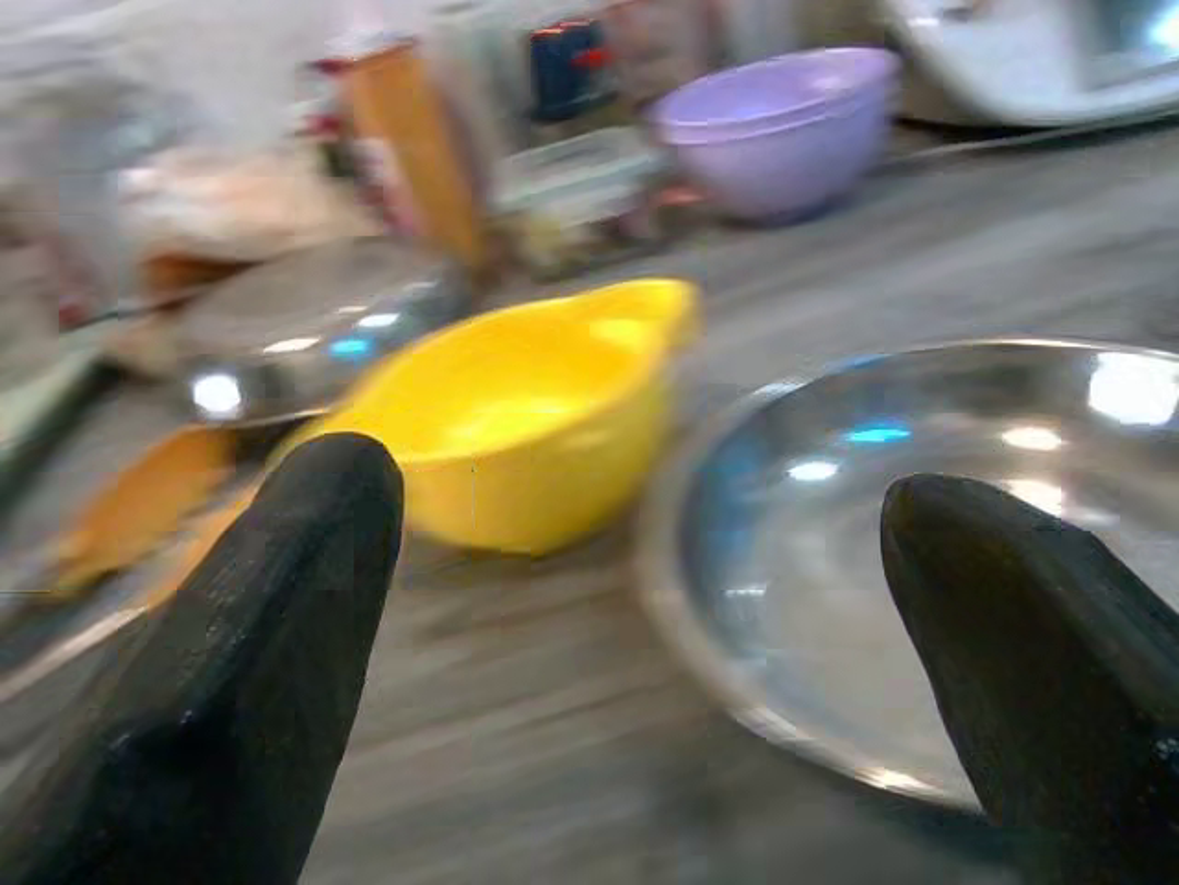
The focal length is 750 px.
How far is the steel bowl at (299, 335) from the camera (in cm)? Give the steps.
Physical size ≈ 14.6 cm
Opposite edges: (183, 380), (462, 273)
Size in the image = sqrt((462 - 183)^2 + (380 - 273)^2) = 299 px
Distance from the camera = focal length * physical size / size in the image = 750 * 14.6 / 299 = 36.6 cm
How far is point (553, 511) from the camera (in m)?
0.214
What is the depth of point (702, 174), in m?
0.441
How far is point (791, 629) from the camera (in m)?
0.183
